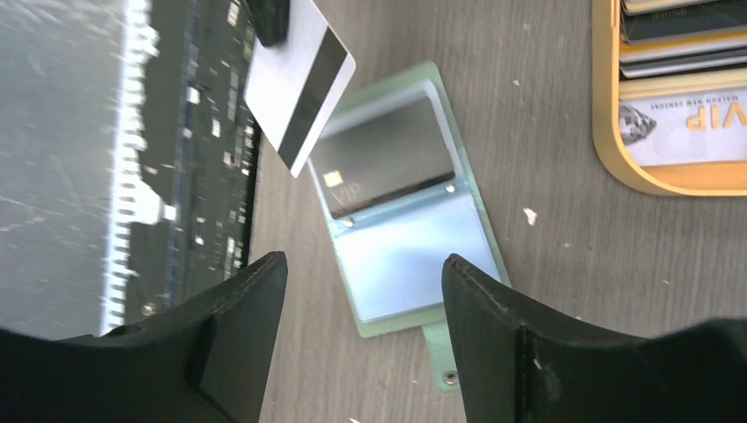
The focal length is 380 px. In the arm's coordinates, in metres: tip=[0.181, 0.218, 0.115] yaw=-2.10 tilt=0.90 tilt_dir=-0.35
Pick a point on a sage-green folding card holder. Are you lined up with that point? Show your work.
Sage-green folding card holder: pixel (400, 198)
Spot straight below the gripper: (397, 244)
Offset right in the image ≈ 0.003 m
Offset up in the image ≈ 0.029 m
Image right, in the arm's axes = (cos(yaw), sin(yaw)) = (cos(-2.10), sin(-2.10)) = (-0.505, -0.863)
Image up, in the arm's axes = (-sin(yaw), cos(yaw)) = (0.863, -0.505)
Move = offset right × image right + offset up × image up = 0.003 × (-0.505, -0.863) + 0.029 × (0.863, -0.505) = (0.024, -0.017) m
Goal = tip + move = (0.181, 0.218) + (0.024, -0.017) = (0.205, 0.201) m
Length of the move = √(0.024² + (-0.017)²) = 0.029 m
Lined up (within 0.02 m)? 0.029 ≥ 0.02, so no
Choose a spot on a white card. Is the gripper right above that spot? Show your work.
White card: pixel (302, 70)
Spot straight below the gripper: (397, 244)
Offset right in the image ≈ -0.024 m
Offset up in the image ≈ 0.077 m
Image right, in the arm's axes = (cos(yaw), sin(yaw)) = (cos(-2.10), sin(-2.10)) = (-0.505, -0.863)
Image up, in the arm's axes = (-sin(yaw), cos(yaw)) = (0.863, -0.505)
Move = offset right × image right + offset up × image up = -0.024 × (-0.505, -0.863) + 0.077 × (0.863, -0.505) = (0.079, -0.018) m
Goal = tip + move = (0.181, 0.218) + (0.079, -0.018) = (0.260, 0.200) m
Length of the move = √(0.079² + (-0.018)²) = 0.081 m
Lined up (within 0.02 m)? 0.081 ≥ 0.02, so no
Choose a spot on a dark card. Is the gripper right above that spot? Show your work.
Dark card: pixel (644, 31)
Spot straight below the gripper: (397, 244)
Offset right in the image ≈ 0.131 m
Offset up in the image ≈ 0.111 m
Image right, in the arm's axes = (cos(yaw), sin(yaw)) = (cos(-2.10), sin(-2.10)) = (-0.505, -0.863)
Image up, in the arm's axes = (-sin(yaw), cos(yaw)) = (0.863, -0.505)
Move = offset right × image right + offset up × image up = 0.131 × (-0.505, -0.863) + 0.111 × (0.863, -0.505) = (0.030, -0.169) m
Goal = tip + move = (0.181, 0.218) + (0.030, -0.169) = (0.211, 0.049) m
Length of the move = √(0.030² + (-0.169)²) = 0.172 m
Lined up (within 0.02 m)? 0.172 ≥ 0.02, so no
